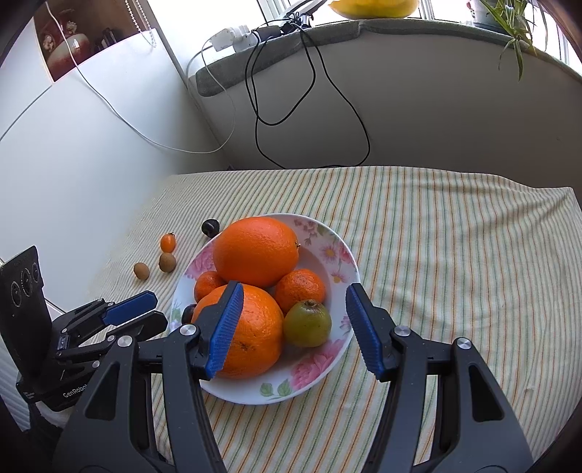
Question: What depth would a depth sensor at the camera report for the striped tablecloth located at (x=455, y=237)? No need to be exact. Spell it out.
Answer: Seven inches

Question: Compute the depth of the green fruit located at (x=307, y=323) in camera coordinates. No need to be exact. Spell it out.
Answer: Five inches

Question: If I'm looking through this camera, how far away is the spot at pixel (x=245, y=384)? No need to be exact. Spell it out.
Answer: Five inches

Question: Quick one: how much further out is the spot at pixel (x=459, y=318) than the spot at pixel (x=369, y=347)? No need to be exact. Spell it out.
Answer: Two inches

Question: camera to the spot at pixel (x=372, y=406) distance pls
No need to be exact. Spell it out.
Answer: Five inches

